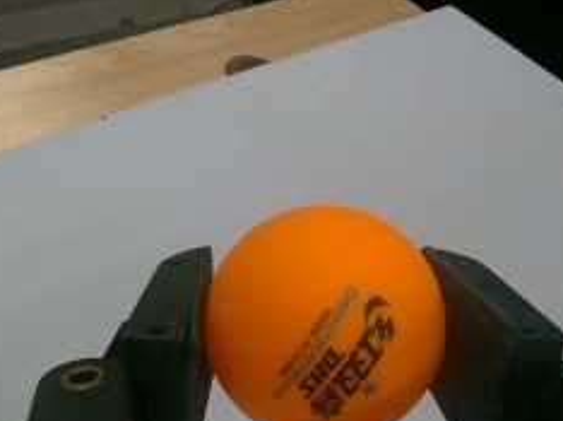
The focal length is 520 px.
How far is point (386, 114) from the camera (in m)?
0.408
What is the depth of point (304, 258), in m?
0.085
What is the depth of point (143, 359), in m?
0.075
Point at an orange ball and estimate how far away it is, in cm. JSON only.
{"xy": [323, 304], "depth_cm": 8.1}
